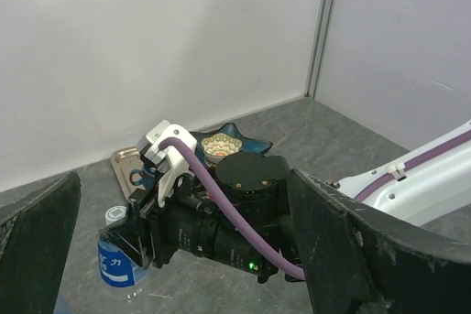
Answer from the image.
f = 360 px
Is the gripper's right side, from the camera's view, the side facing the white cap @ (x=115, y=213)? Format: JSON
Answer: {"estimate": "no"}
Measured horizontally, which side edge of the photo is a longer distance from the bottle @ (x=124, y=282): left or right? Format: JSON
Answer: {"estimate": "right"}
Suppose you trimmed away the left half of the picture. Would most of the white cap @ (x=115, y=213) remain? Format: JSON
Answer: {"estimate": "no"}
